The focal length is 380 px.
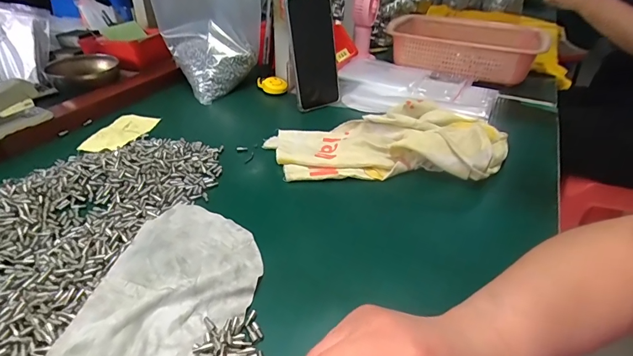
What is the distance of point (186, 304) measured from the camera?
0.30m

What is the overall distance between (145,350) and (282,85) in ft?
1.60

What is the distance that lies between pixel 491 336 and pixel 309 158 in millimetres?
304

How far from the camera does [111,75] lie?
624 mm

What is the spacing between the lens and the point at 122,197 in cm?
40.6

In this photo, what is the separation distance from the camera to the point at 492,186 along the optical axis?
44.0 cm

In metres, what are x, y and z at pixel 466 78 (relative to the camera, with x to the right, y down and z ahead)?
(0.271, -0.180, 0.682)

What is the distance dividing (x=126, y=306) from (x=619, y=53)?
118.1 cm

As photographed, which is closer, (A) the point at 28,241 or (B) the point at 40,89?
(A) the point at 28,241

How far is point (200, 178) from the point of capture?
441 mm

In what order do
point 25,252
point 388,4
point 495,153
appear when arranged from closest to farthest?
point 25,252, point 495,153, point 388,4

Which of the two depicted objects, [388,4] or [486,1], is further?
[486,1]

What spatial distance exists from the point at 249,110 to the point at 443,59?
37.4 cm

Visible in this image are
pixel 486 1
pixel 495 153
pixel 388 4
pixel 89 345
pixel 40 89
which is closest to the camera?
pixel 89 345

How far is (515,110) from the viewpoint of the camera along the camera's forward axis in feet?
2.12

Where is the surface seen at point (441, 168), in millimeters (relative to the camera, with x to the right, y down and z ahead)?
(148, -11, 447)

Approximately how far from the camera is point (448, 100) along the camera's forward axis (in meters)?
0.57

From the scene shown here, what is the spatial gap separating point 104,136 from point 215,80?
7.97 inches

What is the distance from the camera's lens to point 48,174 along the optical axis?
429mm

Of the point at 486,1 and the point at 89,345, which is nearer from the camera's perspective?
the point at 89,345

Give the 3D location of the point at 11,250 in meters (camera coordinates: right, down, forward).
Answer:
(-0.273, 0.065, 0.339)

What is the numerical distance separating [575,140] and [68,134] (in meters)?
1.11

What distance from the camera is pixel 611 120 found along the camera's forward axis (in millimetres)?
926
